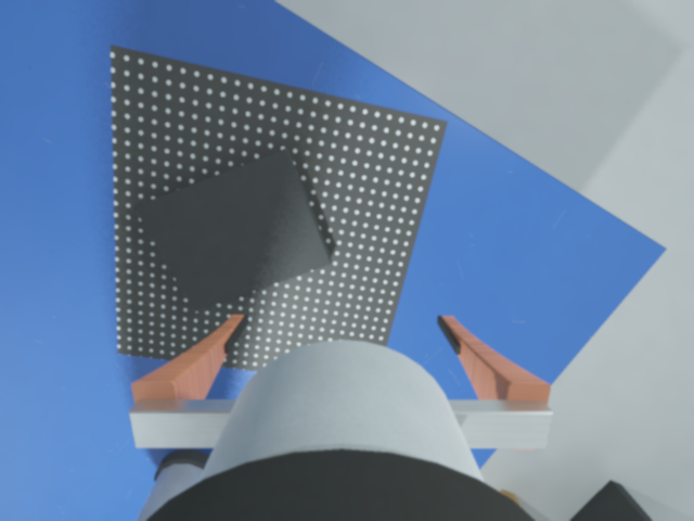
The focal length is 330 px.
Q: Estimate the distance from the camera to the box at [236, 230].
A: 0.371 metres
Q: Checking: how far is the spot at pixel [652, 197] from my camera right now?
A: 1.067 metres
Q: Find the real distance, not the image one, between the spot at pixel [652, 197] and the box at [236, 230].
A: 1.324 metres
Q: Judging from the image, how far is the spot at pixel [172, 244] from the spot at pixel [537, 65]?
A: 1.058 metres
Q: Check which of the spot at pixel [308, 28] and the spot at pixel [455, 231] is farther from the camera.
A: the spot at pixel [455, 231]
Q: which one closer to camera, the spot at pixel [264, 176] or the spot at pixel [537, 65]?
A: the spot at pixel [264, 176]
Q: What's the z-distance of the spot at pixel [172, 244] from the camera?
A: 0.373 metres
